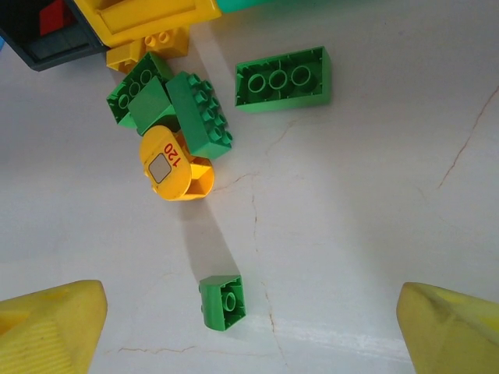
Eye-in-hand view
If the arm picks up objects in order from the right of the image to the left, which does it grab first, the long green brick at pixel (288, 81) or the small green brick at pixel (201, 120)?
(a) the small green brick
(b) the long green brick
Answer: (b) the long green brick
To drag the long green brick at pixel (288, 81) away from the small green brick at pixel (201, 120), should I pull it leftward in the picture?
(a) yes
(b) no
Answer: (b) no
